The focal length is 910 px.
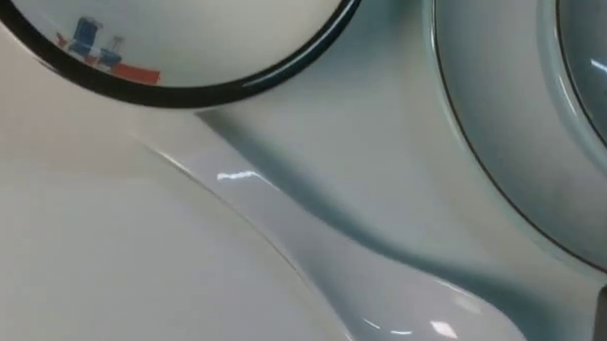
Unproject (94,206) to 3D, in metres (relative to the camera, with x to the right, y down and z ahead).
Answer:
(-0.064, 0.011, 0.280)

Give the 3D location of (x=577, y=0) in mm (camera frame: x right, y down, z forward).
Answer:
(85, -53, 277)

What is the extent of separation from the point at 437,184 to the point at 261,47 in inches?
3.28

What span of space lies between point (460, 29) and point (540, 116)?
4.1 centimetres

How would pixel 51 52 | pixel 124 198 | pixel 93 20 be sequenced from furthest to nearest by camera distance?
1. pixel 124 198
2. pixel 93 20
3. pixel 51 52

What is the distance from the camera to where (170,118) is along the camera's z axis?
0.936 feet

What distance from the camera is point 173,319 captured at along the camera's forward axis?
0.281 metres

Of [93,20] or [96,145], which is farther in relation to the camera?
[96,145]

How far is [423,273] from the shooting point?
29.0 cm

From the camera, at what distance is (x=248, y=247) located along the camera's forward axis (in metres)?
0.287

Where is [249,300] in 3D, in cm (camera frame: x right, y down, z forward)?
(-1.7, 4.0, 28.6)

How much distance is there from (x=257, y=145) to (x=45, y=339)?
0.281ft

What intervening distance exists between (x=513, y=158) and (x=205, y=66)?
10.6 cm

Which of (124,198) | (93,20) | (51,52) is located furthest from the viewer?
(124,198)

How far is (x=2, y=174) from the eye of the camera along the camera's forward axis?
0.276 metres

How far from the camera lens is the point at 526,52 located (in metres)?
0.307

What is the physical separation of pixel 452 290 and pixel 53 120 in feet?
0.441

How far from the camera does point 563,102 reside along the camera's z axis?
26.4cm

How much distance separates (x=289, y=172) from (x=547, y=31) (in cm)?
9.1

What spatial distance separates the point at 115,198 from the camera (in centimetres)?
28.1

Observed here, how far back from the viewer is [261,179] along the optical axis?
28.7cm

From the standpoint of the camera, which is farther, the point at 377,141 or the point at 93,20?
the point at 377,141

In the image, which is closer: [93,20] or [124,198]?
[93,20]
